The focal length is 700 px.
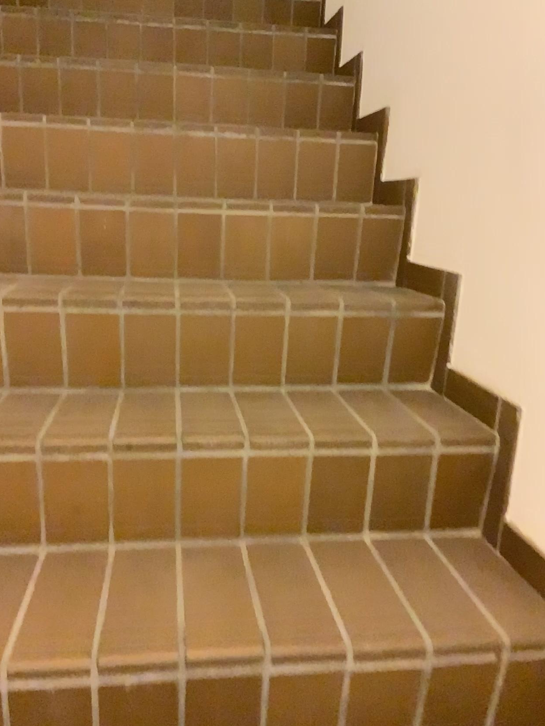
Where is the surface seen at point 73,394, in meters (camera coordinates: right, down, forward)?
(-0.37, 0.06, 1.31)

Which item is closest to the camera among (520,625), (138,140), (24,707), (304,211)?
(24,707)

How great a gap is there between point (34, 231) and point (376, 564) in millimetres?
980

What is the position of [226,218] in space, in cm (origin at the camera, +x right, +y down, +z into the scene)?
(-10, -32, 154)

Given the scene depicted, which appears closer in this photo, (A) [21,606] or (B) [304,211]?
(A) [21,606]

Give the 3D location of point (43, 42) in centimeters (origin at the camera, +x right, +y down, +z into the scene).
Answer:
(-69, -97, 209)

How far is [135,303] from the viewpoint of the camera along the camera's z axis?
1309 millimetres

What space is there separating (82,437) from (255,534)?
0.32 m

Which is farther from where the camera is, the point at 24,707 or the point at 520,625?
the point at 520,625

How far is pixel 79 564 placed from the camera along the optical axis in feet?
3.44

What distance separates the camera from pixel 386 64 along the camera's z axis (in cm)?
177

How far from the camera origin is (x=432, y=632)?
0.96m

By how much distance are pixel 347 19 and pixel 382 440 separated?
1.59m

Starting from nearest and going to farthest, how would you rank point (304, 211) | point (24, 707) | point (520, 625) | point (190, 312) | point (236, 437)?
point (24, 707), point (520, 625), point (236, 437), point (190, 312), point (304, 211)

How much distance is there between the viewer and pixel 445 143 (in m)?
1.41

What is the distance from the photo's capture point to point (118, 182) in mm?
1714

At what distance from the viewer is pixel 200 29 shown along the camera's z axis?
2318 mm

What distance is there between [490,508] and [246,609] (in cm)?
46

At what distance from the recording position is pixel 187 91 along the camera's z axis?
2027 millimetres

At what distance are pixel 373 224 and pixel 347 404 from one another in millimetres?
479

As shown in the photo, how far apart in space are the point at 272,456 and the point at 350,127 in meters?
1.20

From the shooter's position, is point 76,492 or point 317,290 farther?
point 317,290

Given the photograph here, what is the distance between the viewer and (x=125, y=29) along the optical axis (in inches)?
88.1
